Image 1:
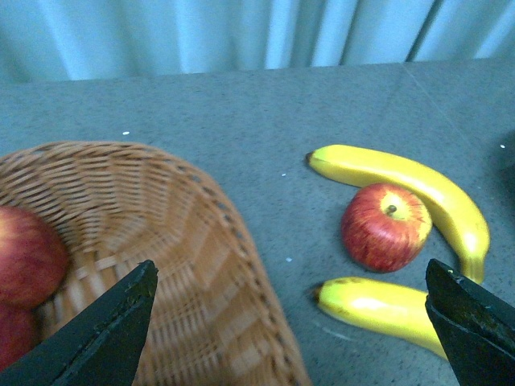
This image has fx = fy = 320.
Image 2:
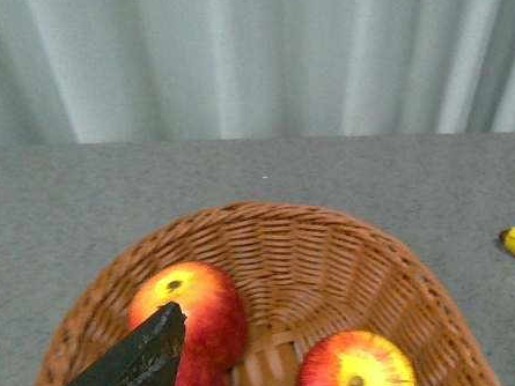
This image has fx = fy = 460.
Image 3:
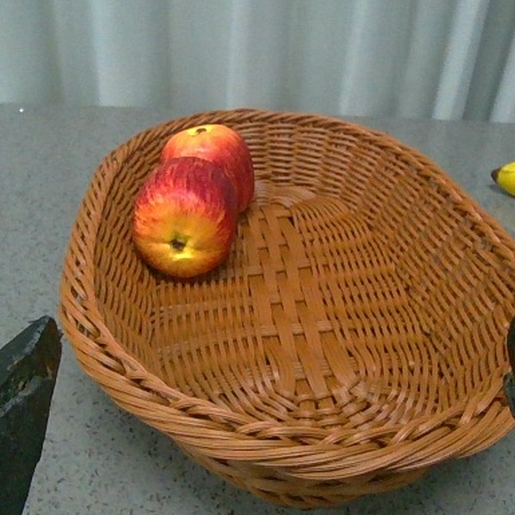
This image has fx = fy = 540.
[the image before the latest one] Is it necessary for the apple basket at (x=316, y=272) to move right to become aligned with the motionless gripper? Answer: Yes
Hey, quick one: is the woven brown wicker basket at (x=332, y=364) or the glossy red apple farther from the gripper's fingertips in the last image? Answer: glossy red apple
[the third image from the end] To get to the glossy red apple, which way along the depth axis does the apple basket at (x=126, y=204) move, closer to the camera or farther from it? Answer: closer
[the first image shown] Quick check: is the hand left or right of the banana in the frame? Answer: left
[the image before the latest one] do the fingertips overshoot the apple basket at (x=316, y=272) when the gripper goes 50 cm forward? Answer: Yes
